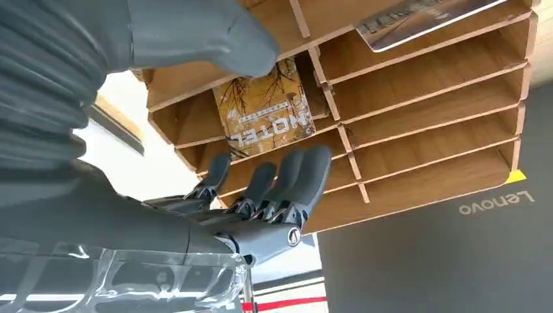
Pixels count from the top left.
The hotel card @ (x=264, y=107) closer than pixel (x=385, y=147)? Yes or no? Yes.
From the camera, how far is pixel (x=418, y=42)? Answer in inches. 5.4 inches.
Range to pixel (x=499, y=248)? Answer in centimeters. 23.8 centimeters.
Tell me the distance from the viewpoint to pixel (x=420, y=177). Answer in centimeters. 20.4 centimeters.
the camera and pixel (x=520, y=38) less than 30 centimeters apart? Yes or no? Yes.
